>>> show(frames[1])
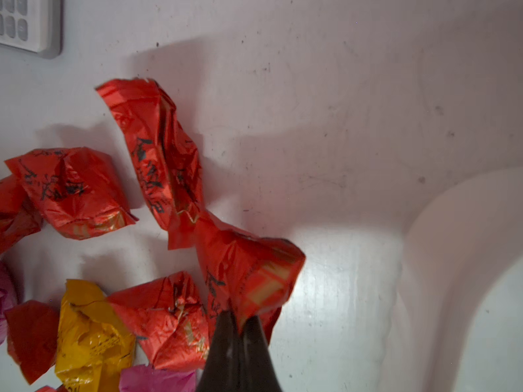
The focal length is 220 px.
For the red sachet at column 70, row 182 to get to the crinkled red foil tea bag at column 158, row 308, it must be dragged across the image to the right.
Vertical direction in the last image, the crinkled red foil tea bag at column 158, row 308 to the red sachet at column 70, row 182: up.
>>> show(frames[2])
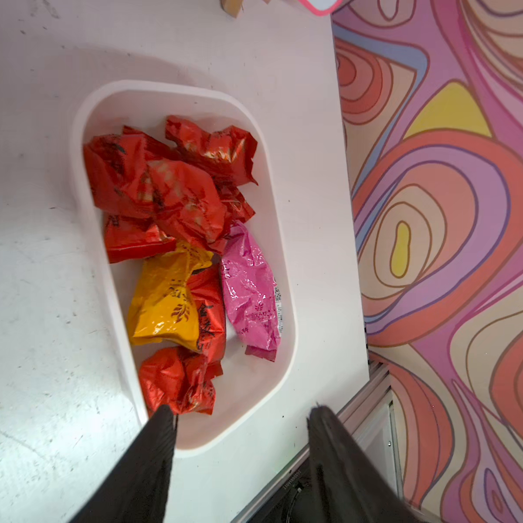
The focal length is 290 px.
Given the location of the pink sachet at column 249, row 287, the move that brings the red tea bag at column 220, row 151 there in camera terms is 2.5 centimetres to the right, 10.8 centimetres down and 4.9 centimetres forward.
